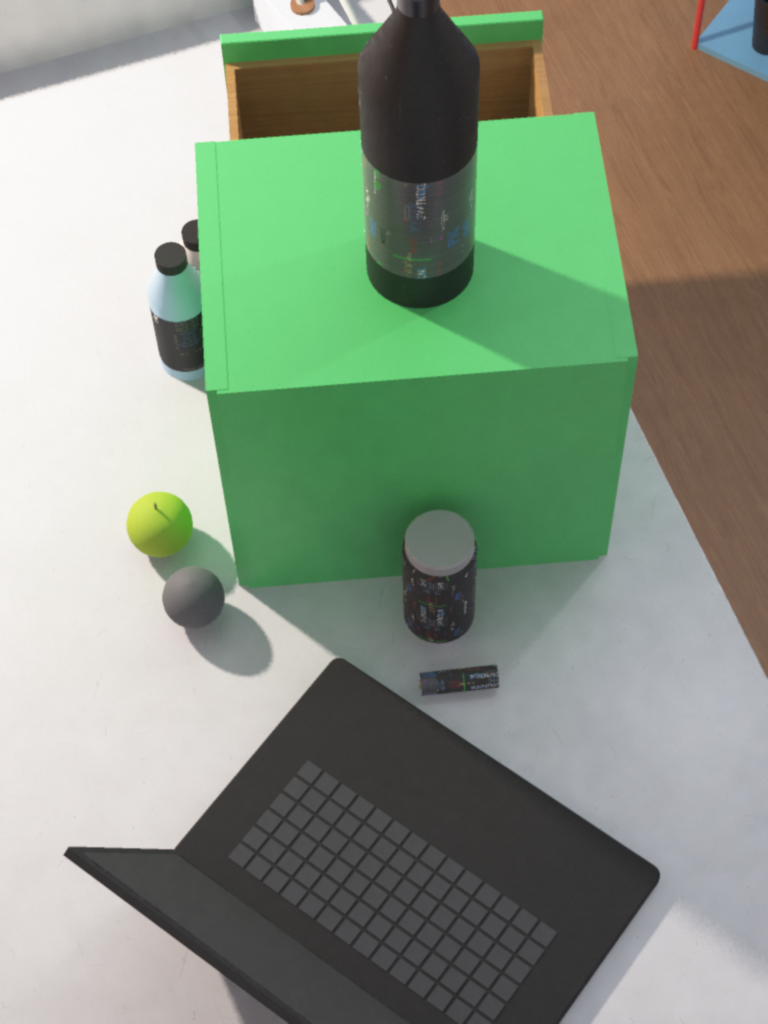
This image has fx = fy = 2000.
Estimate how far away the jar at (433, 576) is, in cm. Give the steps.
Actual span ≈ 6.2 cm
Opposite edges: (403, 576), (475, 576)
Span in the image = 475 − 403 = 72 px
Depth = focal length × actual span / span in the image = 2000 × 6.2 / 72 = 172.2 cm
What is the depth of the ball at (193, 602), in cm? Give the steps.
Actual span ≈ 5.6 cm
Opposite edges: (193, 566), (193, 628)
Span in the image = 628 − 566 = 62 px
Depth = focal length × actual span / span in the image = 2000 × 5.6 / 62 = 180.6 cm
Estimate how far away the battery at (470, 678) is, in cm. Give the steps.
Actual span ≈ 7.0 cm
Opposite edges: (419, 684), (498, 675)
Span in the image = √((498 − 419)² + (684 − 675)²) = 80 px
Depth = focal length × actual span / span in the image = 2000 × 7.0 / 80 = 175.0 cm
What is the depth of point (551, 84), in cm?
304.8
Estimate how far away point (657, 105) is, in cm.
302.2
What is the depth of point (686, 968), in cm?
166.0
